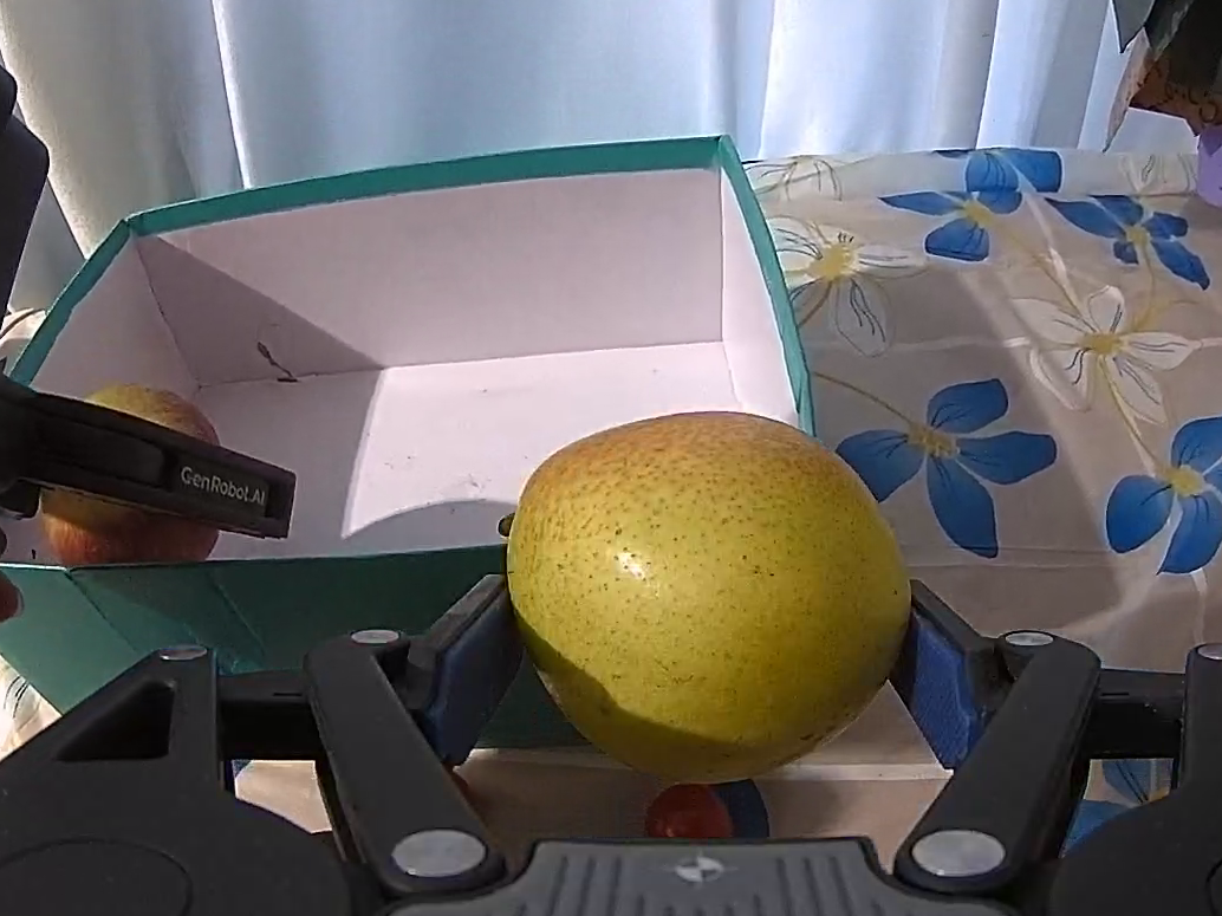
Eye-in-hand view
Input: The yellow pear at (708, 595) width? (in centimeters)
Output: approximately 5.3 centimeters
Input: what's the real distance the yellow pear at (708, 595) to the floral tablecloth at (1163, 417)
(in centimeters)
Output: approximately 34.7 centimeters
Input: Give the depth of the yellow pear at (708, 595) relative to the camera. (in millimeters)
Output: approximately 106 millimeters
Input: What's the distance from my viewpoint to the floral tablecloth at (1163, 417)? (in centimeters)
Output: approximately 37.6 centimeters
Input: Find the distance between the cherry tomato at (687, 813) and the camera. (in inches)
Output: approximately 9.2 inches
